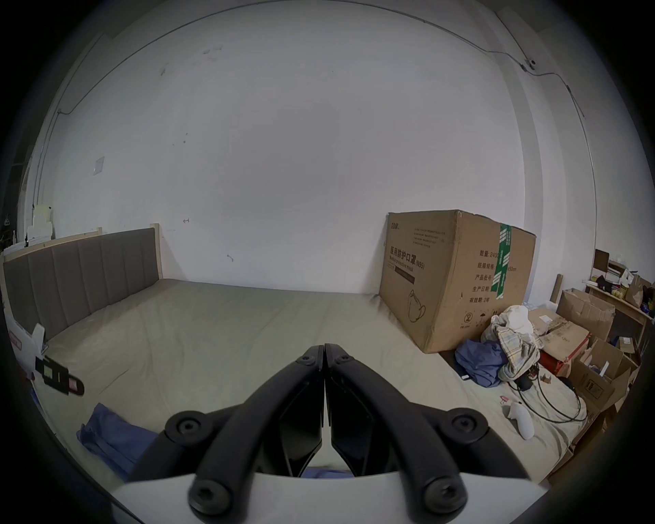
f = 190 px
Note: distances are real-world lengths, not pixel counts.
Operator: Let me check the distance from the spot at pixel <359, 199> to the spot at pixel <314, 253>.
Robot: 0.406 m
Operator: What's farther from the viewpoint: the spot at pixel <156, 270> or the spot at pixel <353, 325>?
Robot: the spot at pixel <156, 270>
Operator: How far do you reckon the spot at pixel <301, 223> is from the spot at pixel <375, 171>?
Robot: 0.528 m
Operator: does the spot at pixel <359, 199> exceed 1.9 m in distance from the camera
Reply YES or NO.
Robot: NO
Operator: How far is it from the spot at pixel <447, 186> over to the spot at pixel <353, 325>?
Robot: 1.066 m
Operator: What distance is the spot at pixel <447, 186> from the camera at?
Robot: 1.061 m
Operator: What's the distance to the spot at pixel <301, 223> from the camera position?
Robot: 1.071 m
